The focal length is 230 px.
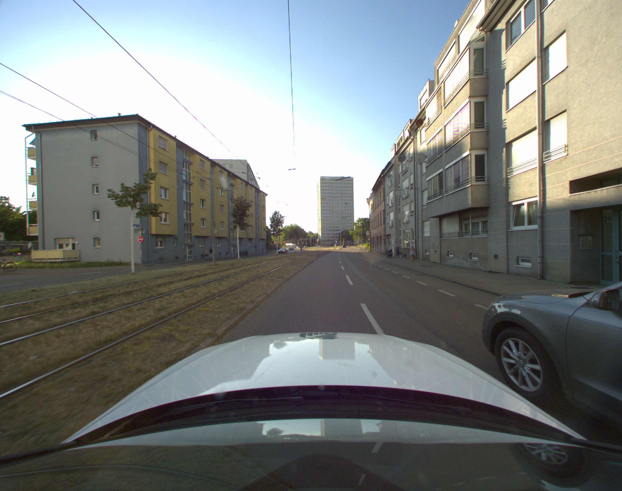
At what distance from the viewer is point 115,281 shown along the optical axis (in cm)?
961

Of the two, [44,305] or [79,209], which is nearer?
[44,305]

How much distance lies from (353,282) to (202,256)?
30648 millimetres

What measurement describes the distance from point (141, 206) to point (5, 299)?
7349 millimetres

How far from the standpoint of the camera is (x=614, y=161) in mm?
6686

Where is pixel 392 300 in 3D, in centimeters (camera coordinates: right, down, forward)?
(215, 153, 647)

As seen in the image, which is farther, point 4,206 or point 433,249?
point 4,206

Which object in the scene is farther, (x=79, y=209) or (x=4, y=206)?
(x=4, y=206)

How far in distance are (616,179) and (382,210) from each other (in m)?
29.9

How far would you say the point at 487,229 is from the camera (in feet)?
40.8

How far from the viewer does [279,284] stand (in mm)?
8864

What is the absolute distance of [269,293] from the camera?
737 centimetres

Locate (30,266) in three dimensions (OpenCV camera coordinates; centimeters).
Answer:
(-2429, 191, 1986)

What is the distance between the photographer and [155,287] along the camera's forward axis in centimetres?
777

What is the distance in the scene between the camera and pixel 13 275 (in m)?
16.0

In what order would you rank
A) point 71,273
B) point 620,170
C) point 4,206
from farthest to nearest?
point 4,206
point 71,273
point 620,170

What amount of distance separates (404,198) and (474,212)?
1287 centimetres

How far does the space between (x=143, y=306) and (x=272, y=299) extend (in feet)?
9.89

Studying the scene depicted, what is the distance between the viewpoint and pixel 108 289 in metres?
7.63

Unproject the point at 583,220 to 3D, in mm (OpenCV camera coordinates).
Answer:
(9232, -798, 8013)

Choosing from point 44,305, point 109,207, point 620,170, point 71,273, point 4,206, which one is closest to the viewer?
point 44,305

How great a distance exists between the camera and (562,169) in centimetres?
819

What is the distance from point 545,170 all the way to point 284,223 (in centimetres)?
3818
